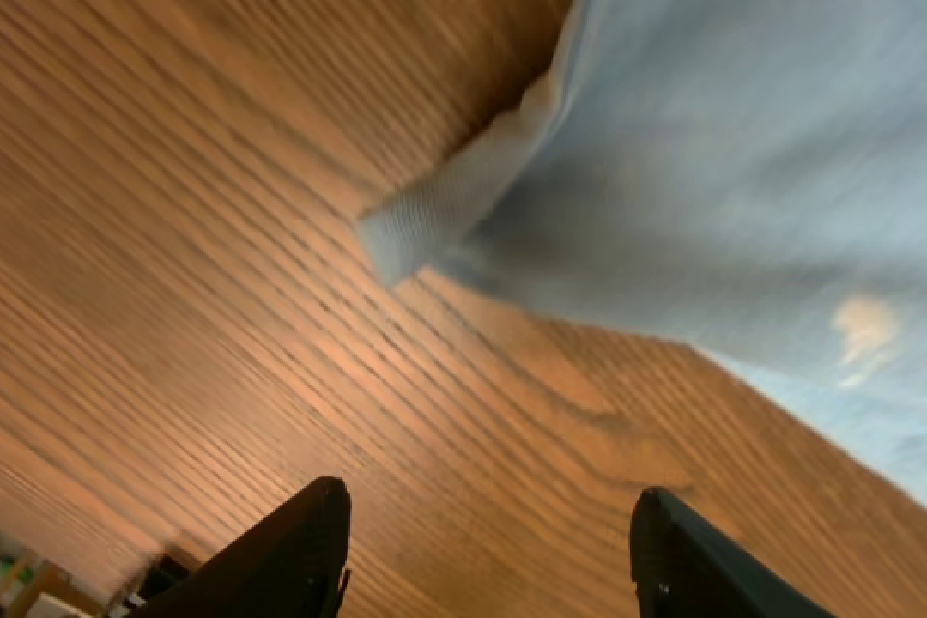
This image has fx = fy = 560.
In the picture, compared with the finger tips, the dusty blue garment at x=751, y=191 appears higher.
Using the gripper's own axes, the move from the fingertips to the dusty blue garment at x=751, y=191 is 0.064 metres right, 0.038 metres up and 0.066 metres forward.
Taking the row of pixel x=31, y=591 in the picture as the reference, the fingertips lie above it.
